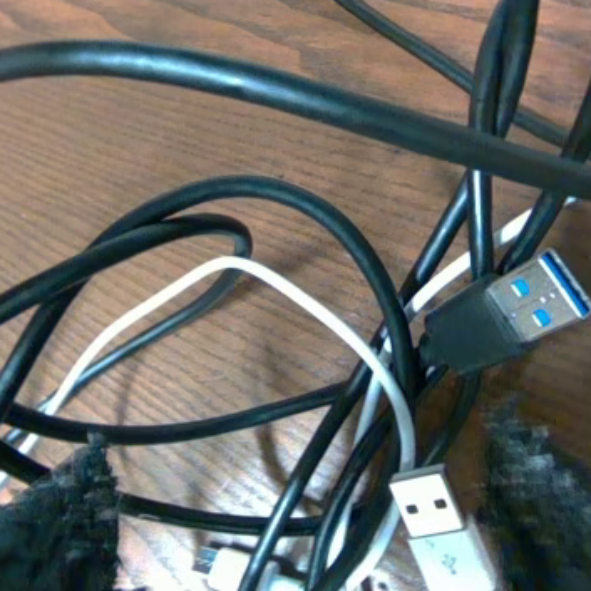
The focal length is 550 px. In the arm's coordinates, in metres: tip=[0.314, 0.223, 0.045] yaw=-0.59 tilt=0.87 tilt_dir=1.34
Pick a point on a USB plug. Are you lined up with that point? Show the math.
USB plug: pixel (486, 325)
Spot straight below the gripper: (350, 490)
Gap right in the picture ≈ 0.036 m
Gap up in the picture ≈ 0.027 m
Picture right, in the arm's axes = (cos(yaw), sin(yaw)) = (cos(-0.59), sin(-0.59)) = (0.831, -0.556)
Picture up, in the arm's axes = (-sin(yaw), cos(yaw)) = (0.556, 0.831)
Move = gap right · picture right + gap up · picture up = 0.036 · (0.831, -0.556) + 0.027 · (0.556, 0.831) = (0.045, 0.002) m
New position = tip + move = (0.314, 0.223) + (0.045, 0.002) = (0.359, 0.225) m
Distance to move = √(0.045² + 0.002²) = 0.045 m
Lined up (within 0.02 m)? 0.045 ≥ 0.02, so no
